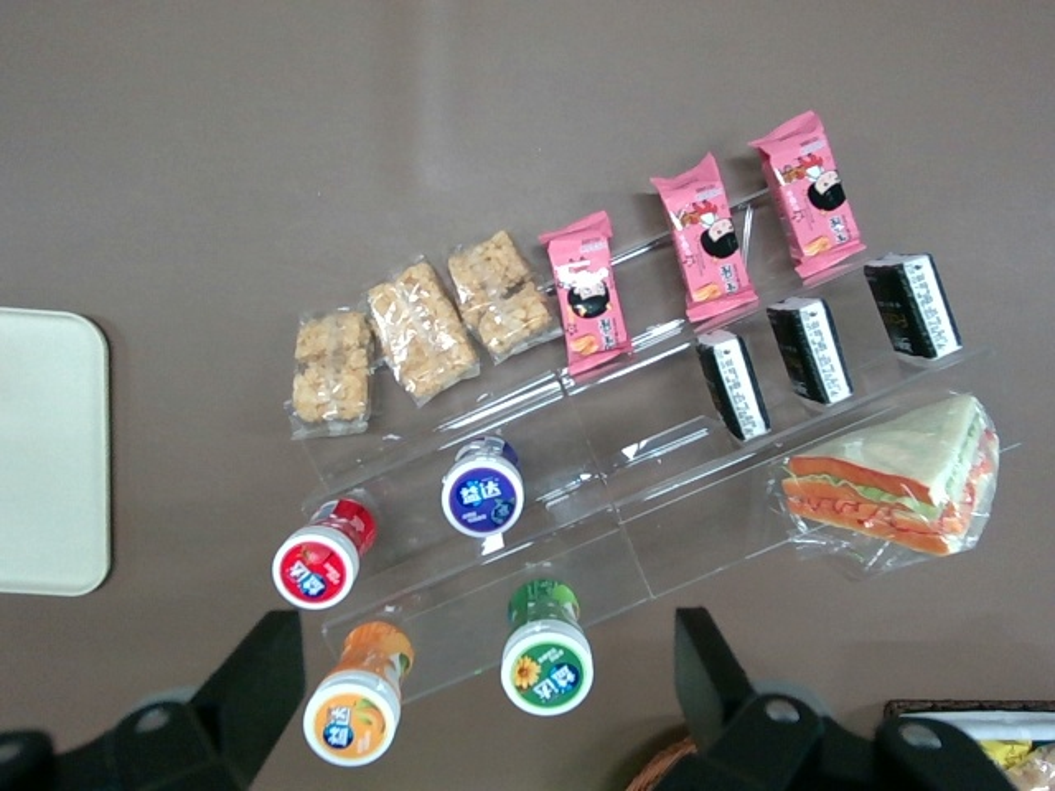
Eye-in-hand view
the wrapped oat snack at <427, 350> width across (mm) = 71
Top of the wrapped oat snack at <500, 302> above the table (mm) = 62
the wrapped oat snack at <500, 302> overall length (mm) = 102
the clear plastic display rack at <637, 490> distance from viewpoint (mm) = 602
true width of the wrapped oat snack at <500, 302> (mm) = 67
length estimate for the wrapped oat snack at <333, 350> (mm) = 110
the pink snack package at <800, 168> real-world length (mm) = 121
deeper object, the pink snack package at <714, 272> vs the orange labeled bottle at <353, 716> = pink snack package
